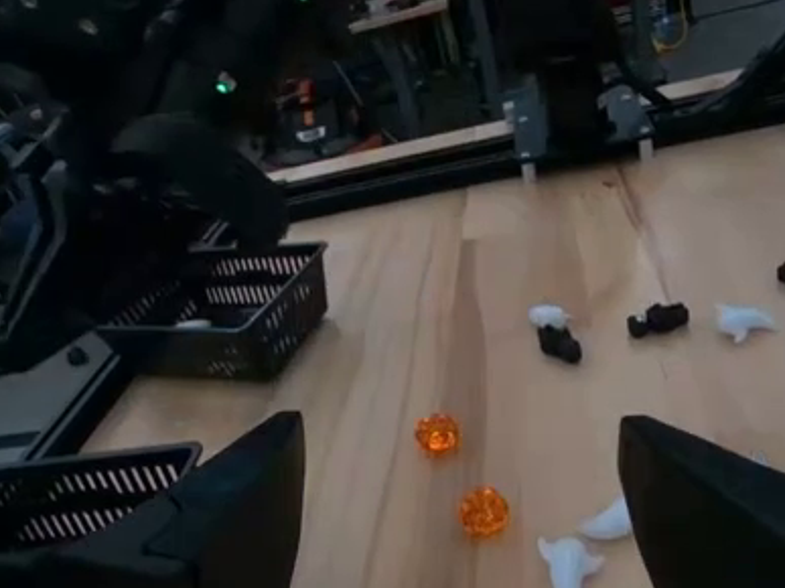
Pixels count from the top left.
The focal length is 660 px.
Moving the tiny orange pumpkin trinket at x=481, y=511 over to the black slotted bin at x=234, y=349 requires a horizontal shift in the frame to the left.
The answer for where the tiny orange pumpkin trinket is vertically in the image relative to the black slotted bin at x=234, y=349 is down.
